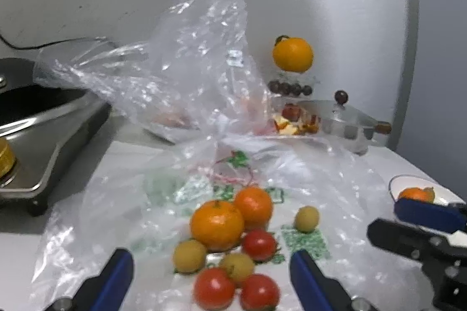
How far off is the yellow-green round fruit located at (189, 258) from whoever took this picture?
182 mm
How far off is the small yellow fruit located at (237, 265) from whoever took this picture?
173 mm
How far off is the plastic bag located at (191, 82) from whoever took this picture?
334 mm
How far off is the white plate from whoever took this picture?
285 mm
How about the yellow-green round fruit located at (189, 258), does it exceed 10 mm across?
Yep
